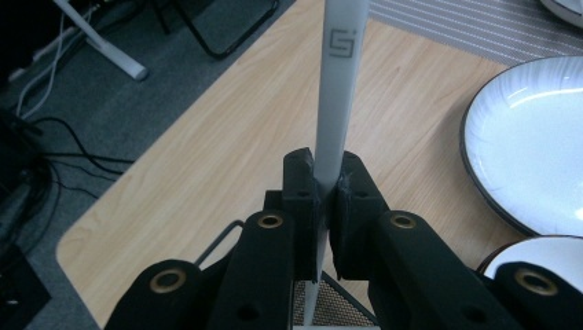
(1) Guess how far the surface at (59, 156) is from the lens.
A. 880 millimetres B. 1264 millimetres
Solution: B.
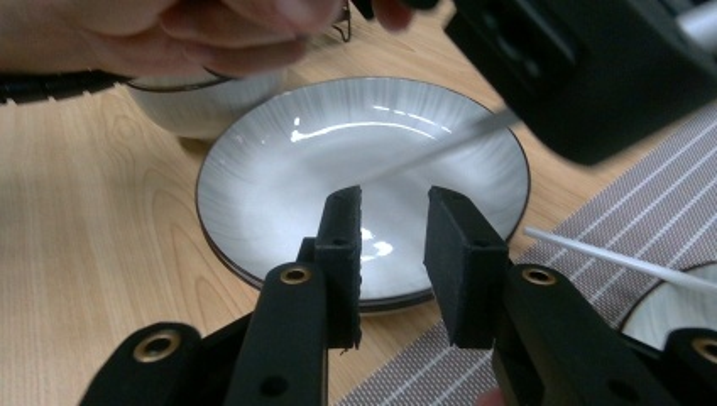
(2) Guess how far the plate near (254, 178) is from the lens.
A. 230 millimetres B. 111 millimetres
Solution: A.
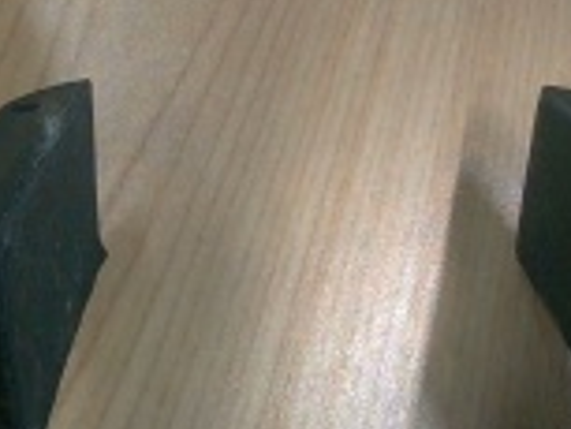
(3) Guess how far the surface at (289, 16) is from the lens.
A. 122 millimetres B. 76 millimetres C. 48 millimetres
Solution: A.
